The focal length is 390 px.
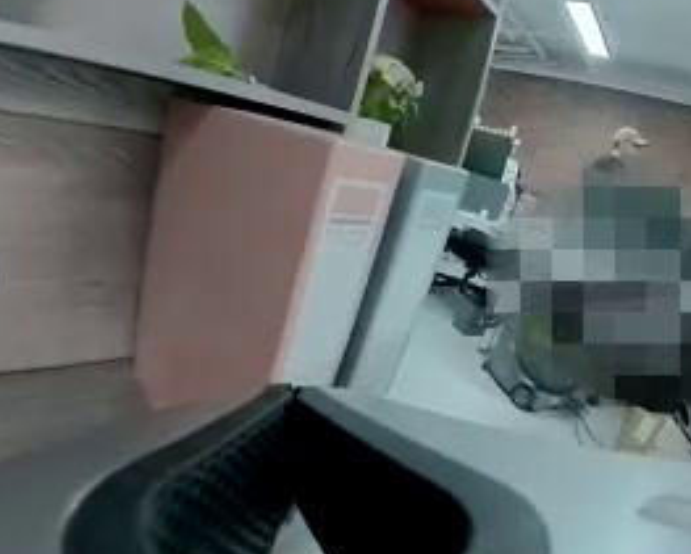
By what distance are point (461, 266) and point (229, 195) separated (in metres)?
3.245

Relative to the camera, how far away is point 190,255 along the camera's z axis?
311 millimetres

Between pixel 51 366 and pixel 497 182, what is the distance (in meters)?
2.539

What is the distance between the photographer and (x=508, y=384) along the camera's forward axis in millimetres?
2108

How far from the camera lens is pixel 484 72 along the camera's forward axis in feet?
1.657

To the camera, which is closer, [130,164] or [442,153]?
[130,164]

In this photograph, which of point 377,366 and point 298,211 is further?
point 377,366

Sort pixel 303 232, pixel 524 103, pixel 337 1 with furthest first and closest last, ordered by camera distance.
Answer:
pixel 524 103
pixel 337 1
pixel 303 232

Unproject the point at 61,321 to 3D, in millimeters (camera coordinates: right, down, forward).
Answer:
(-303, 60, 369)

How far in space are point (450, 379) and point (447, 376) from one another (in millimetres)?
22

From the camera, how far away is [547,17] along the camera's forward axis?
11.321 ft

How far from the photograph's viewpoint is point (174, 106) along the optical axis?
322mm

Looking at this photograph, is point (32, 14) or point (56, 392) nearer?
point (32, 14)

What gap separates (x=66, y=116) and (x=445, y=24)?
0.533m

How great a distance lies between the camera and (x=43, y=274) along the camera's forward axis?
0.333m

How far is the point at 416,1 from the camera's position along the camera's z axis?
0.488 metres

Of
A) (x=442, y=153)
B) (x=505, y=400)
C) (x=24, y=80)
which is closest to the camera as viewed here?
(x=24, y=80)

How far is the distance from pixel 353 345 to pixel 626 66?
17.592ft

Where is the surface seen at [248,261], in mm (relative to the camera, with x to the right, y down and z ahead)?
(-61, -9, 246)

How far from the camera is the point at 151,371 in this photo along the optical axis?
1.323ft

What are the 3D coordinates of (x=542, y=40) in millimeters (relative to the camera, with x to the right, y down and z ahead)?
(2379, -2619, 3908)

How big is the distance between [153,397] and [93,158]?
261 mm

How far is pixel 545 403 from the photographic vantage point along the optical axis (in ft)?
6.839
